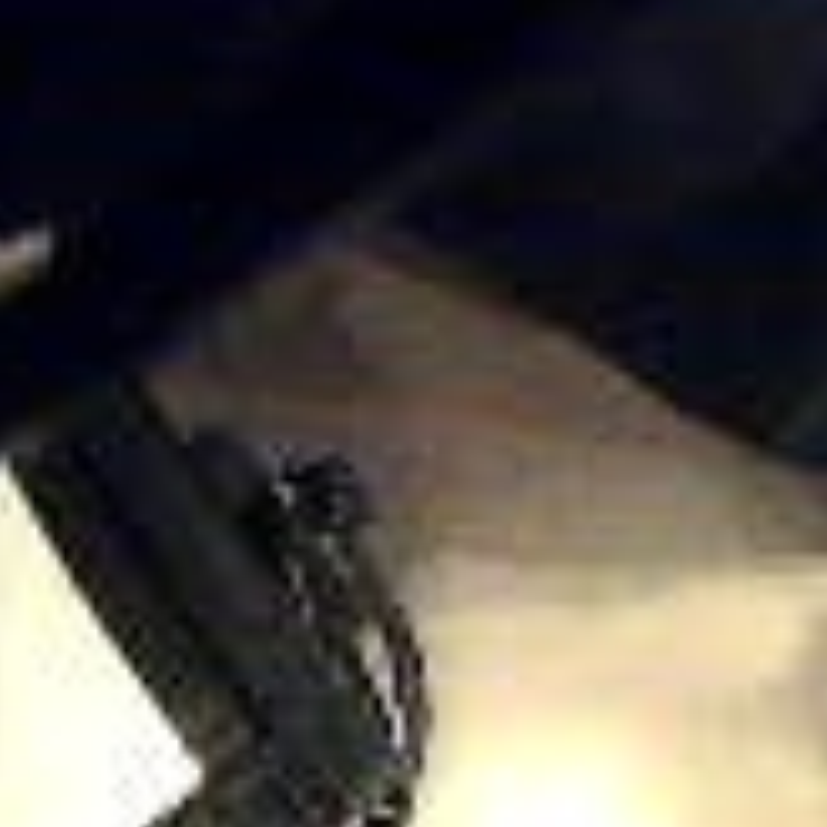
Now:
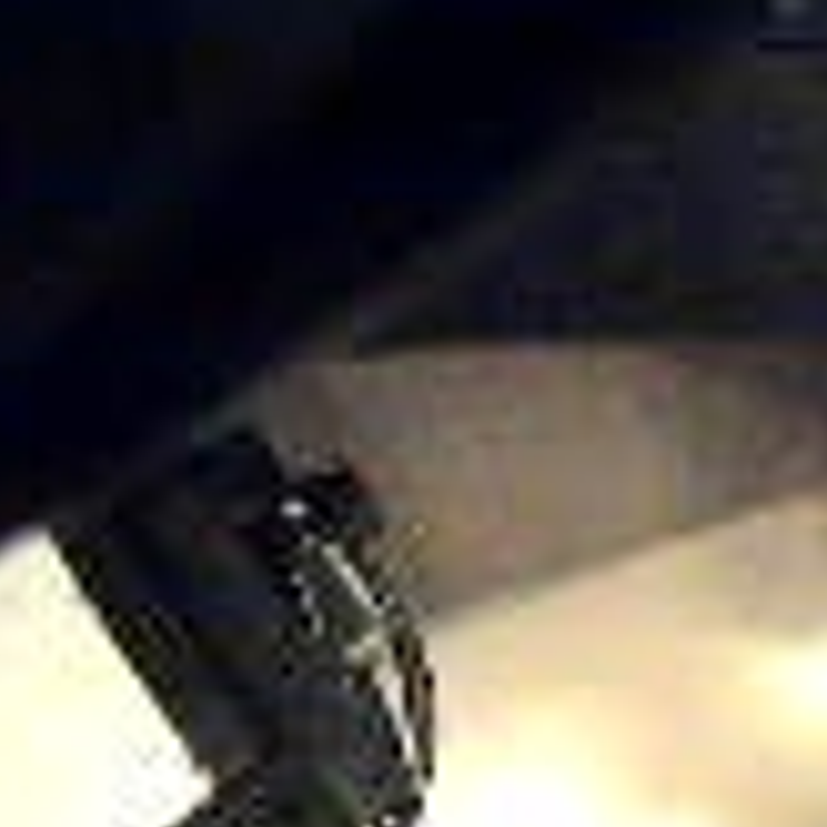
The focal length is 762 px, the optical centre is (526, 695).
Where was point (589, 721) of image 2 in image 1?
[630, 753]
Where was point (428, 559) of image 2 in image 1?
[444, 564]
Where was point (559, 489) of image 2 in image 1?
[599, 483]
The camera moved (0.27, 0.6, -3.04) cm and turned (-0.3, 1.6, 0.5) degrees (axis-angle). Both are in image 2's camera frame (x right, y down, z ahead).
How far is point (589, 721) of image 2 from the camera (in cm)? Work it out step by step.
Same point in image 1: (630, 753)
Lens distortion: small
With the camera's turn undone = (630, 753) rotated by (0.3, -1.6, -0.5) degrees = (609, 748)
Shift in y = 748 - 721 = 27 px
Pixels from centre = 748 - 695 = 53 px
Depth = (focal length · move down - pixels from centre · move ahead) / shift = (762 · 0.6 - 53 · (-3.04)) / 27 = (457.2 - (-161.12)) / 27 = 618.32 / 27 = 22.9 cm
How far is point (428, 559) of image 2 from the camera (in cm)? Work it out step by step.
Same point in image 1: (444, 564)
Lens distortion: small
With the camera's turn undone = (444, 564) rotated by (0.3, -1.6, -0.5) degrees = (421, 560)
Shift in x = 421 - 428 = -7 px, too small to triangulate
Depth ≈ 19.7 cm
